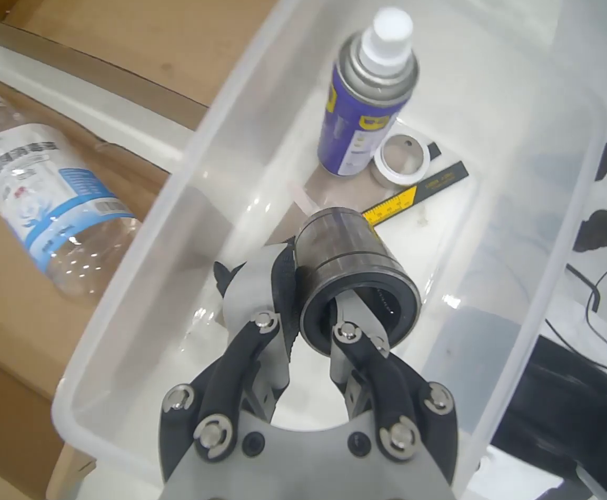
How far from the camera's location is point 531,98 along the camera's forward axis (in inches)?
9.47

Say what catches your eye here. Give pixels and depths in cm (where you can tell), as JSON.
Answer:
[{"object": "blue spray can", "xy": [362, 113], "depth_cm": 13.4}, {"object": "yellow-and-black caliper", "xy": [417, 193], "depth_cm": 21.7}, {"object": "white tape roll", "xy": [401, 159], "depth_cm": 22.0}, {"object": "dark metal cylindrical bearing", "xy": [343, 271], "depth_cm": 10.3}, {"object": "clear plastic bin", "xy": [226, 104]}]

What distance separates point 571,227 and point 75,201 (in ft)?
0.93

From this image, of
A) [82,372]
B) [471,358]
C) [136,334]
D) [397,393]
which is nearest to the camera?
[397,393]

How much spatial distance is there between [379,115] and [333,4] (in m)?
0.10

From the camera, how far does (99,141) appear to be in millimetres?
155

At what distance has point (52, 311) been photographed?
19.4 centimetres

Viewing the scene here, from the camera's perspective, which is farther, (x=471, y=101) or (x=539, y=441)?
(x=539, y=441)

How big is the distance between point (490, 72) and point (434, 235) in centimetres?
17.8

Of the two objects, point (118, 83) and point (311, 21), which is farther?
point (118, 83)

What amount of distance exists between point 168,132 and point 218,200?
11.2 cm

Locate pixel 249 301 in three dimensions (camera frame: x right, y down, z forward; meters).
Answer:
(-0.022, 0.022, 0.104)

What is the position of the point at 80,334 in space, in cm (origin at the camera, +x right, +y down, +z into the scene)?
(-18.2, 6.8, 19.4)

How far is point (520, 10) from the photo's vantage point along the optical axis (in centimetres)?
25.3

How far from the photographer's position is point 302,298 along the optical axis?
0.11 meters

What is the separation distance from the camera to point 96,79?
0.649 ft

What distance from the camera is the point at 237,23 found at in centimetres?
23.0

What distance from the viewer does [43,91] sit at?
0.21 m
